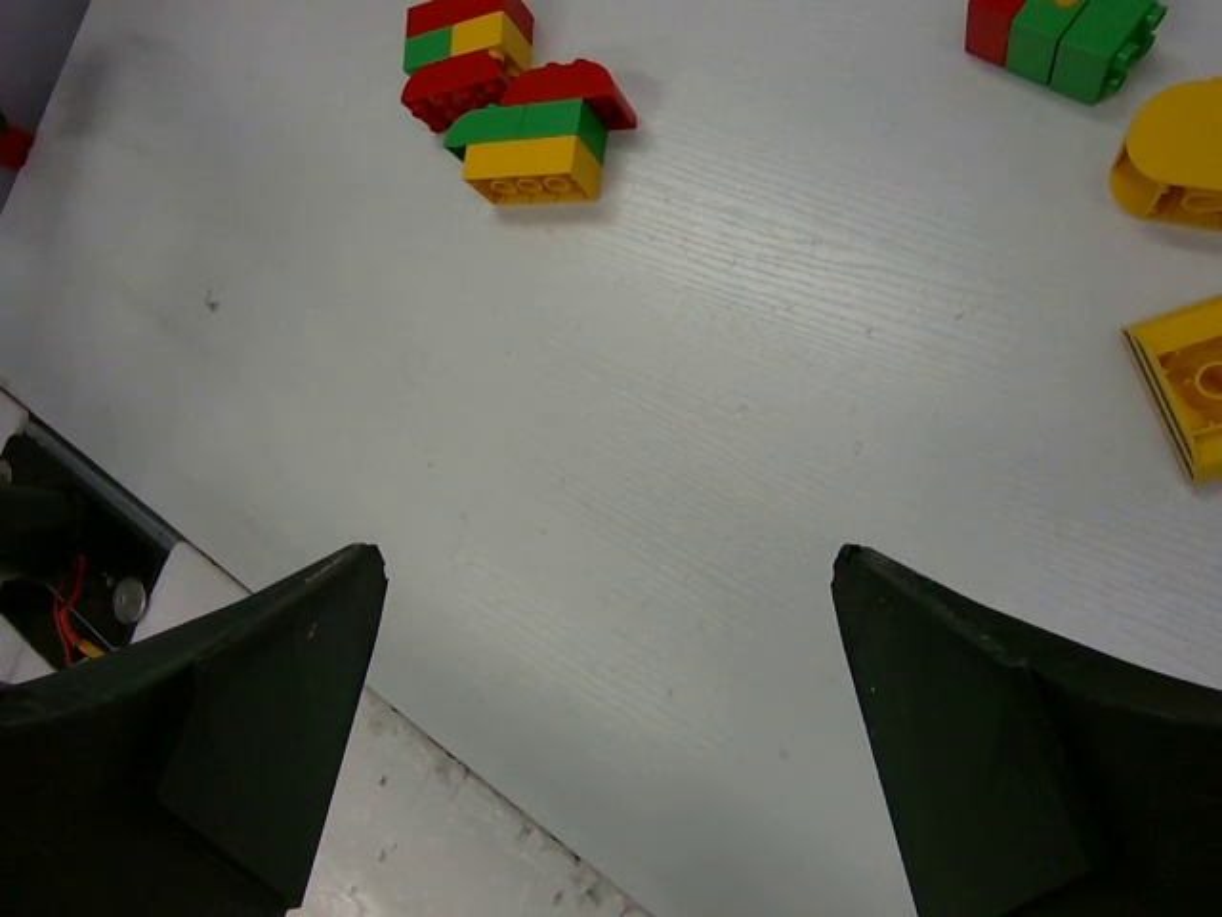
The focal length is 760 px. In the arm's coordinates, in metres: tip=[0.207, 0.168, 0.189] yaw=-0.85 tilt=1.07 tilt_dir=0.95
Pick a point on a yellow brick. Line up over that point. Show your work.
Yellow brick: pixel (554, 170)
Where the gripper would land: (785, 571)
Error right in the image ≈ -0.095 m
Error up in the image ≈ 0.190 m
Image right, in the arm's axes = (cos(yaw), sin(yaw)) = (cos(-0.85), sin(-0.85)) = (0.660, -0.751)
Image up, in the arm's axes = (-sin(yaw), cos(yaw)) = (0.751, 0.660)
Move = error right · image right + error up · image up = -0.095 · (0.660, -0.751) + 0.190 · (0.751, 0.660) = (0.080, 0.197) m
Target = tip + move = (0.207, 0.168) + (0.080, 0.197) = (0.287, 0.365) m
Length of the move = √(0.080² + 0.197²) = 0.213 m
Lined up before moving (within 0.02 m)? 0.213 ≥ 0.02, so no
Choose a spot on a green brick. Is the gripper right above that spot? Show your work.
Green brick: pixel (1110, 37)
Where the gripper would land: (785, 571)
Error right in the image ≈ 0.132 m
Error up in the image ≈ 0.191 m
Image right, in the arm's axes = (cos(yaw), sin(yaw)) = (cos(-0.85), sin(-0.85)) = (0.660, -0.751)
Image up, in the arm's axes = (-sin(yaw), cos(yaw)) = (0.751, 0.660)
Move = error right · image right + error up · image up = 0.132 · (0.660, -0.751) + 0.191 · (0.751, 0.660) = (0.231, 0.027) m
Target = tip + move = (0.207, 0.168) + (0.231, 0.027) = (0.438, 0.195) m
Length of the move = √(0.231² + 0.027²) = 0.233 m
Lined up (within 0.02 m)? 0.233 ≥ 0.02, so no
